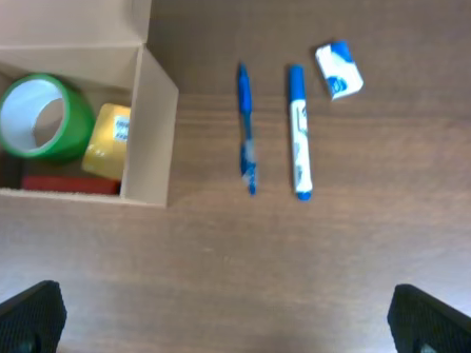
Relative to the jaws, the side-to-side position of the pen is 1.9 cm right.
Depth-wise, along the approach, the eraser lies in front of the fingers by 28.8 cm.
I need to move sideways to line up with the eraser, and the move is 11.2 cm right.
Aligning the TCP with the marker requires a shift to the right.
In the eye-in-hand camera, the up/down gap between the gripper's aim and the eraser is 2.2 cm up.
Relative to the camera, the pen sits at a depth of 36.4 cm.
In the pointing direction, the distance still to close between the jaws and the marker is 26.0 cm.
